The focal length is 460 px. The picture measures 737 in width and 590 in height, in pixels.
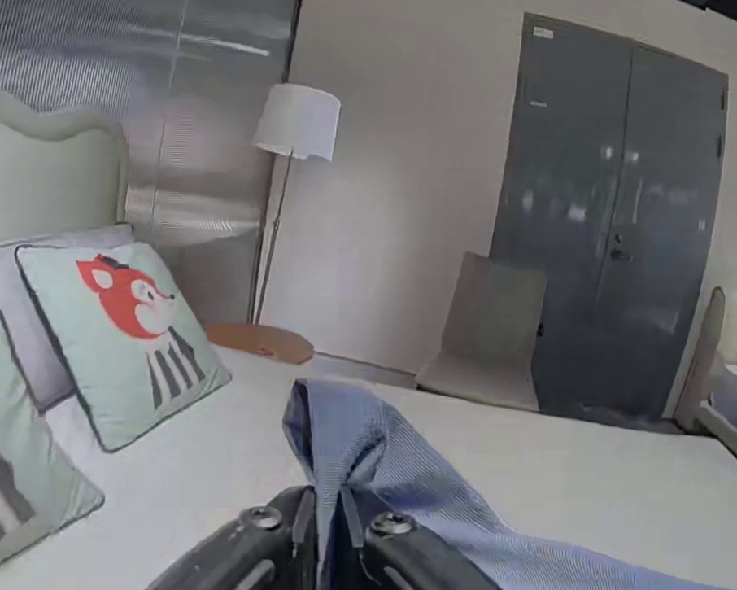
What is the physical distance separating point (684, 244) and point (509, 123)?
4.388ft

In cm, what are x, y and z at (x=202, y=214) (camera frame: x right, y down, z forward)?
(-73.7, -36.3, 196.0)

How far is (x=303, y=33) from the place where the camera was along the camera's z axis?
8.447ft

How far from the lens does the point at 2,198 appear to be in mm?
802

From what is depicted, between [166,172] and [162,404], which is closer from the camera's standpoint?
[162,404]

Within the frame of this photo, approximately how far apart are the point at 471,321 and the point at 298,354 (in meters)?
0.714

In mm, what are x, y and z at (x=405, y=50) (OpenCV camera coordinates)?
(237, -1457, 2511)

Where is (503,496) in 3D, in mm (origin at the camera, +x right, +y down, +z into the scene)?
(254, 371, 786)

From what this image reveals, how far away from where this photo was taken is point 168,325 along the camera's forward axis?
0.908 m

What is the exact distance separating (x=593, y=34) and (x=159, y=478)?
303.8cm

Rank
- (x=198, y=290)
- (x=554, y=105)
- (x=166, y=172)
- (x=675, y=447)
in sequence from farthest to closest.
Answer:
1. (x=554, y=105)
2. (x=198, y=290)
3. (x=166, y=172)
4. (x=675, y=447)

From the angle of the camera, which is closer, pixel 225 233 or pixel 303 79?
pixel 225 233

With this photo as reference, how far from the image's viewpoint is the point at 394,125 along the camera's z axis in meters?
2.595

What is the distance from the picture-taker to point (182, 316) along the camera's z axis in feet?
3.184

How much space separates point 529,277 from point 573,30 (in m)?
1.697

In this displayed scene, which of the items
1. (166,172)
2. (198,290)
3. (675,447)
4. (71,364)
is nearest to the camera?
(71,364)

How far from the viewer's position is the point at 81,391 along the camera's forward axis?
0.688 meters

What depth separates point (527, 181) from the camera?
2.553 metres

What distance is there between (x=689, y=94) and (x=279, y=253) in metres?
2.804

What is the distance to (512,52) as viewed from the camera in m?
2.426

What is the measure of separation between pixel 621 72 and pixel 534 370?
1919 millimetres

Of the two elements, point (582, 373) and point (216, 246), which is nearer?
point (216, 246)

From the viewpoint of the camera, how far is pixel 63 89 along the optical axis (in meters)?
0.982
